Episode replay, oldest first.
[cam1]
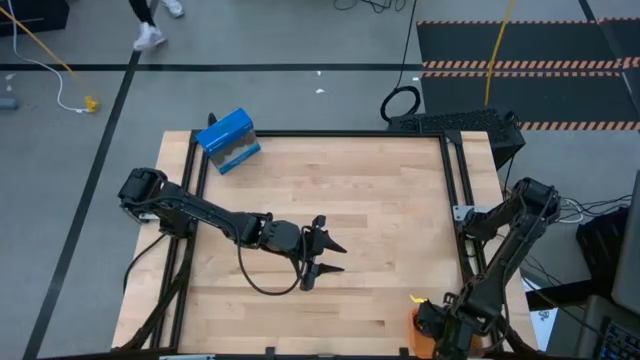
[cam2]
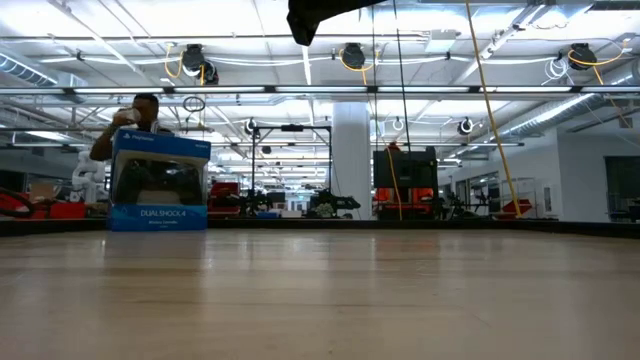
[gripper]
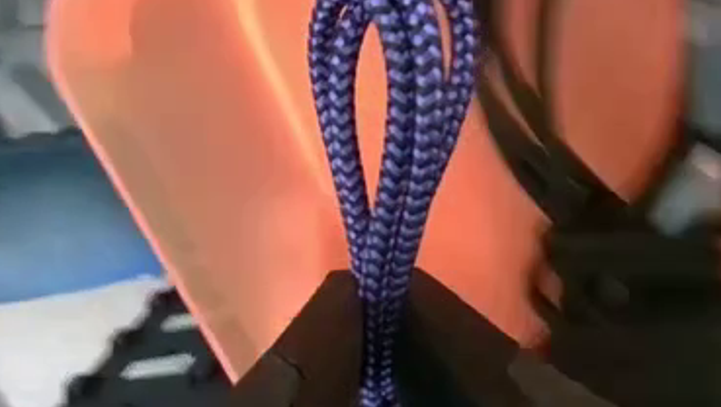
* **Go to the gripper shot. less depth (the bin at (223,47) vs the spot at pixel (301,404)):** The spot at pixel (301,404)
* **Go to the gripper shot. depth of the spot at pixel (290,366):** 2.8 inches
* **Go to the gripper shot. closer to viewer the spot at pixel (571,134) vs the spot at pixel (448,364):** The spot at pixel (448,364)
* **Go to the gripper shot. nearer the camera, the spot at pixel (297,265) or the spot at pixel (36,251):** The spot at pixel (297,265)
